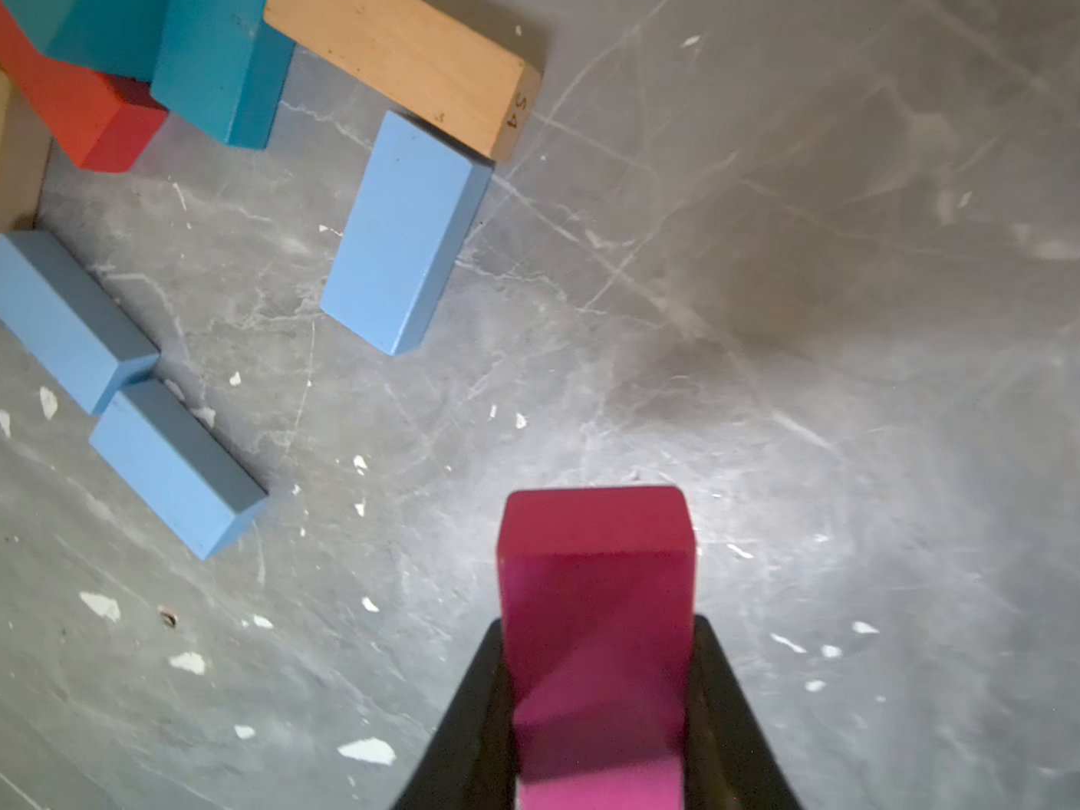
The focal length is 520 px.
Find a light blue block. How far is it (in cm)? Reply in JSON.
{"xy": [151, 437], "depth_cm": 18.6}
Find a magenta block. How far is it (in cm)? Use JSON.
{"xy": [596, 552], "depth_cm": 7.2}
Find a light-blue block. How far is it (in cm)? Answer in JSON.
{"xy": [38, 290], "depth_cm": 18.4}
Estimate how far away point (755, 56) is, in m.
0.133
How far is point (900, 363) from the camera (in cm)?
14.1
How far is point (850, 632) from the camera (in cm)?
16.0
